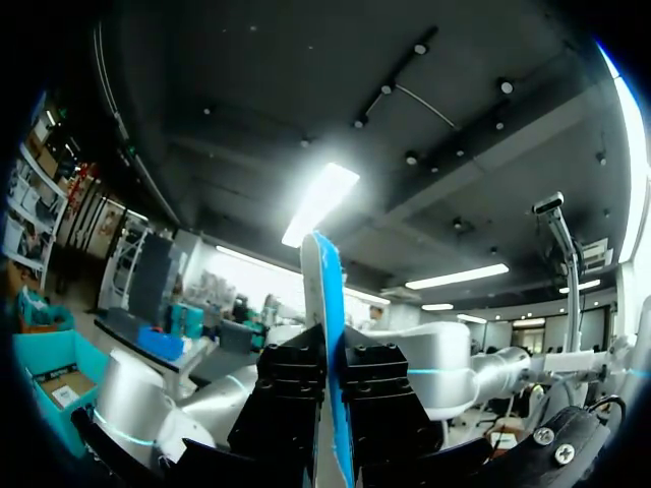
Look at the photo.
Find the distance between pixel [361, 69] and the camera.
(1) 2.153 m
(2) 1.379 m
2

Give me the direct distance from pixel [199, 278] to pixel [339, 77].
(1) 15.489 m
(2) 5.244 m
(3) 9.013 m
2

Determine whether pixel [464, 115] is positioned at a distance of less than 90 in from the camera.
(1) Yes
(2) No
1

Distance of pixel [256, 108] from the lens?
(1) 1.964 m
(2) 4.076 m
1

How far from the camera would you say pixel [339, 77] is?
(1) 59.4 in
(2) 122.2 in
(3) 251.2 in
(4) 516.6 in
1

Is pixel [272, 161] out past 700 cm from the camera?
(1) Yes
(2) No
2

